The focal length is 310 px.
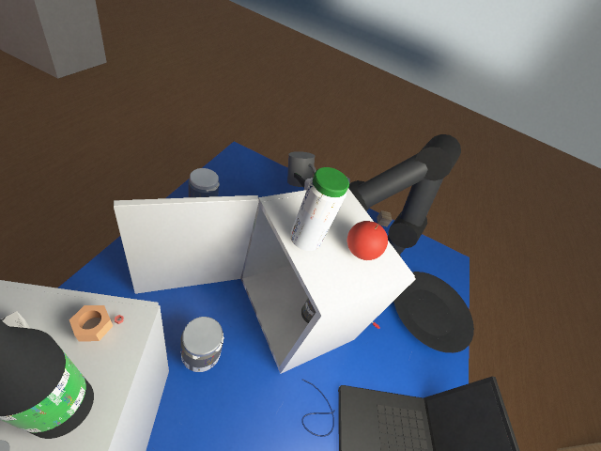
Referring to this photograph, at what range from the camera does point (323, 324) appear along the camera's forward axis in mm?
543

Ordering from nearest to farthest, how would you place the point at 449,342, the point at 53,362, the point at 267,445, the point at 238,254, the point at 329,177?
the point at 53,362, the point at 329,177, the point at 267,445, the point at 238,254, the point at 449,342

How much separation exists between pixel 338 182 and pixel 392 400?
56.0 cm

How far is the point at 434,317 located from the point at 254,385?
0.559 meters

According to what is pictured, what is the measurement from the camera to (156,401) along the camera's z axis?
576 millimetres

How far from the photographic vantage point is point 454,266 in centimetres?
109.9

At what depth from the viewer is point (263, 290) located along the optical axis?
82.7cm

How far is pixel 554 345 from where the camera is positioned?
206.7 centimetres

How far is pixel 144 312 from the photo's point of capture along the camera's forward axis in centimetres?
43.0

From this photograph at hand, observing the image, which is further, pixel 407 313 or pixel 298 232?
pixel 407 313

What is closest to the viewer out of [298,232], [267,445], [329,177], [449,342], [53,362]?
[53,362]

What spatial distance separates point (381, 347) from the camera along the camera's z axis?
2.706 ft

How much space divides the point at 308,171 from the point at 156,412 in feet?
2.440

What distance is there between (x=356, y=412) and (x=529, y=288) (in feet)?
7.588

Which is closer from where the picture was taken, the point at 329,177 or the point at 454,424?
the point at 329,177

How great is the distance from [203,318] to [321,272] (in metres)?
0.278

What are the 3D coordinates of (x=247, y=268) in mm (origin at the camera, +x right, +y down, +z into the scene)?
(-136, 109, 802)

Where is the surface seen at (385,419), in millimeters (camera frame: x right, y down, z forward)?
(190, 433, 699)

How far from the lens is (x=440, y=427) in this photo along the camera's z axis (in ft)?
2.245

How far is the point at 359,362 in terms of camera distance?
2.566 feet

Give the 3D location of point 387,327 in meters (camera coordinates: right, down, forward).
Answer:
(0.241, 0.282, 0.868)

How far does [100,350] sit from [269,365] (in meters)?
0.413
